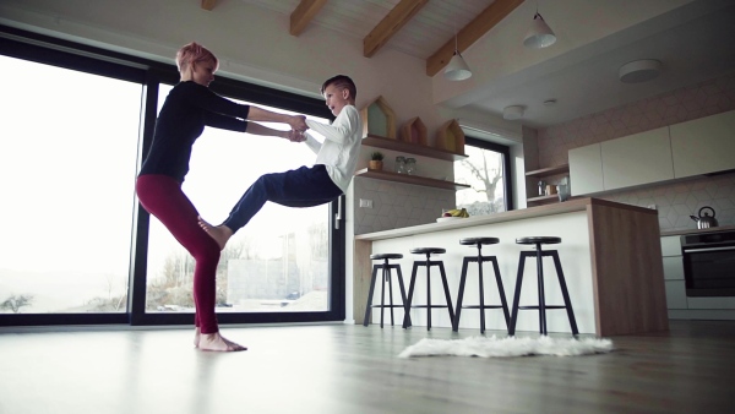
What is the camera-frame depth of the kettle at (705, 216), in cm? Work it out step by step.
Edges: (690, 217), (715, 217)
Actual span across the view ≈ 27.1 cm
Span in the image = 715 - 690 = 25 px
Focal length ≈ 540 px
Depth = focal length * actual span / span in the image = 540 * 27.1 / 25 = 585.4 cm
